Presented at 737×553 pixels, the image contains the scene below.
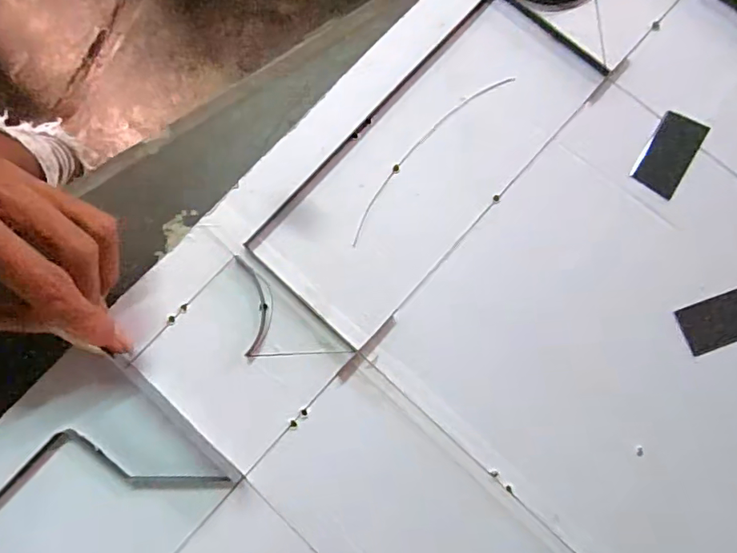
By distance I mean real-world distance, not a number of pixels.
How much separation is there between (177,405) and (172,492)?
0.040m

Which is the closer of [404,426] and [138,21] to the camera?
[404,426]

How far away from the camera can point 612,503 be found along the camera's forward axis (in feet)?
0.767

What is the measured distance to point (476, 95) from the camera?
10.52 inches

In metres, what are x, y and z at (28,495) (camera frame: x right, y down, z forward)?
(-0.162, 0.104, 0.232)

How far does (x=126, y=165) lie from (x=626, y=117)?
27.9cm

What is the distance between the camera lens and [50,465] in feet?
0.771

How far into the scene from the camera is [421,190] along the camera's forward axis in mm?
260

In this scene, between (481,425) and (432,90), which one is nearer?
(481,425)

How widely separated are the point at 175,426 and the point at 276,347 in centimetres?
6.2

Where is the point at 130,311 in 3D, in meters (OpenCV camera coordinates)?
(-0.121, 0.018, 0.247)

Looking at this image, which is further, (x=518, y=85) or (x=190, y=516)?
(x=518, y=85)

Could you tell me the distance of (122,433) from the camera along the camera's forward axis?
0.784 ft

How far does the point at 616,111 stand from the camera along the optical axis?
26.3 cm

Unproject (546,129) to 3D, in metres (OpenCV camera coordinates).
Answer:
(0.096, -0.079, 0.263)

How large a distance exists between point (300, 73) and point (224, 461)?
22.0cm

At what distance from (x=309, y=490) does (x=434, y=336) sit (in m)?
0.097

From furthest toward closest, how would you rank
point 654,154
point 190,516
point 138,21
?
point 138,21 > point 654,154 > point 190,516

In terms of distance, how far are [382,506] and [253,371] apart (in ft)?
0.295

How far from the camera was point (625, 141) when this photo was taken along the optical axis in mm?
259

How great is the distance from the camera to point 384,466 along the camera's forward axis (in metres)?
0.236

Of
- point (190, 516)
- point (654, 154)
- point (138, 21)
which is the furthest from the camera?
point (138, 21)

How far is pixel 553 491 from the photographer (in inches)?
9.15
